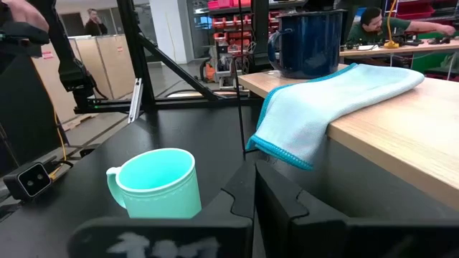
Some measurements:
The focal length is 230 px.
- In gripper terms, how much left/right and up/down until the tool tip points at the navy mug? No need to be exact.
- right 96 millimetres, then up 73 millimetres
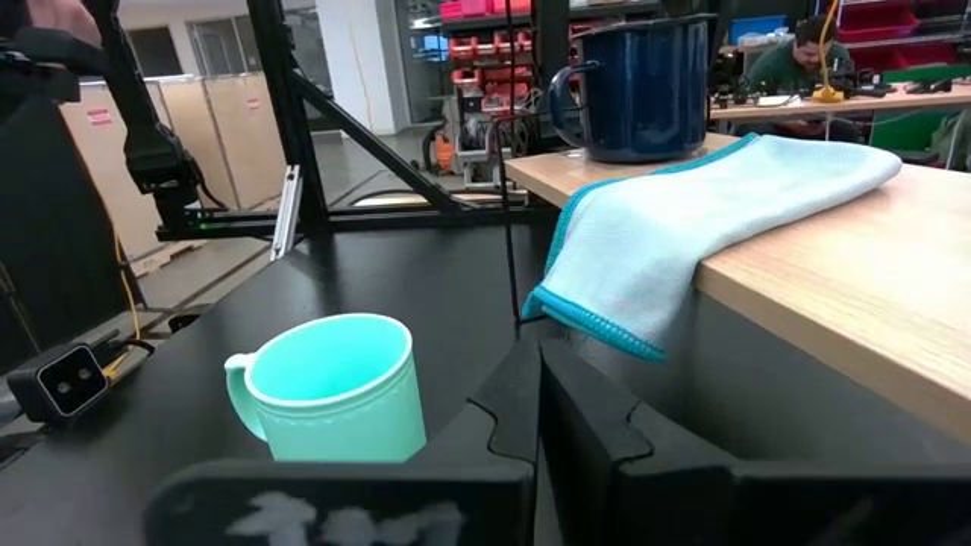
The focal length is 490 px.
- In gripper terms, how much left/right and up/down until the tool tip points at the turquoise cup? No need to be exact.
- left 84 millimetres, then down 89 millimetres
